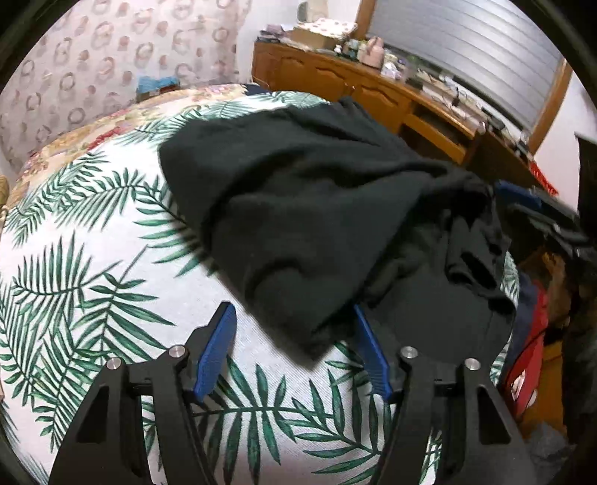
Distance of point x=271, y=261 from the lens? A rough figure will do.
That's 0.11 m.

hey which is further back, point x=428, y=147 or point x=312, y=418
Point x=428, y=147.

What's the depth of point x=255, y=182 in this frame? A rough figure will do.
Close to 0.13 m.

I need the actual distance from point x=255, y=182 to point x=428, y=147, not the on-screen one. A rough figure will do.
1.35 m or so.

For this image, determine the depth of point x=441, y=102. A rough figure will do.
0.97 m.

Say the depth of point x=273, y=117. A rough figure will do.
The depth is 0.21 m.

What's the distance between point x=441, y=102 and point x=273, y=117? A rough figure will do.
Around 1.43 m, point to point.

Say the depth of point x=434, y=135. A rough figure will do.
I'd estimate 0.87 m.

